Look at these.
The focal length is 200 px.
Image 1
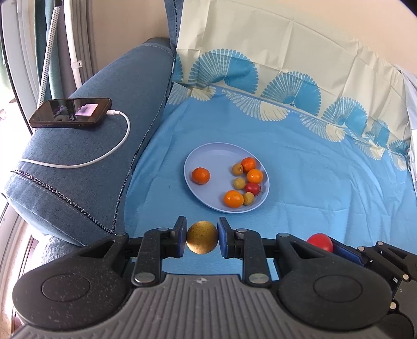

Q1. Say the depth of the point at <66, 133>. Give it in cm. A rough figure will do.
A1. 24 cm

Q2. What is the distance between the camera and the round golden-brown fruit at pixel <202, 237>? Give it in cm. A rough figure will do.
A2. 12 cm

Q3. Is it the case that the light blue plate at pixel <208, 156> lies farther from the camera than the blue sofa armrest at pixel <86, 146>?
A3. yes

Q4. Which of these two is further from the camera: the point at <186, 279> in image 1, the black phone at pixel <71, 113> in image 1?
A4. the black phone at pixel <71, 113> in image 1

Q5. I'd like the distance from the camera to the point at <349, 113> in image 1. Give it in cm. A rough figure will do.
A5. 65 cm

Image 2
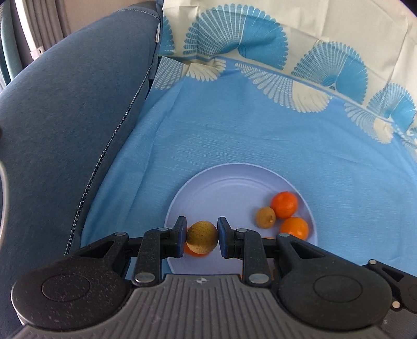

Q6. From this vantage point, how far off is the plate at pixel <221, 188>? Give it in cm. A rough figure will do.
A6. 25 cm

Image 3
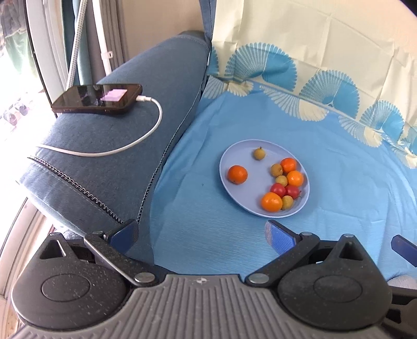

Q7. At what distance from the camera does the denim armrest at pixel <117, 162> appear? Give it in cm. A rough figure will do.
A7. 23 cm

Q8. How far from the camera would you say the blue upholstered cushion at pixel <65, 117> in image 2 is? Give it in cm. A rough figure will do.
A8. 16 cm

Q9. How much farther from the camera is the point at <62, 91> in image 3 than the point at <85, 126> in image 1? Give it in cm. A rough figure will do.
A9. 49 cm

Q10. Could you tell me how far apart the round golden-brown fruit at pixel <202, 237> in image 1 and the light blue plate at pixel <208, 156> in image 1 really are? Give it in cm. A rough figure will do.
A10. 35 cm

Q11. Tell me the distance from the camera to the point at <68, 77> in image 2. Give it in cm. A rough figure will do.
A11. 17 cm

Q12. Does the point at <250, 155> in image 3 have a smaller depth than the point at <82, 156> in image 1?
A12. no

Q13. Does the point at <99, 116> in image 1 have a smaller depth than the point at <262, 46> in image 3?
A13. yes

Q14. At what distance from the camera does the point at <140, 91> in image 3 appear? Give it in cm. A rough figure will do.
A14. 27 cm

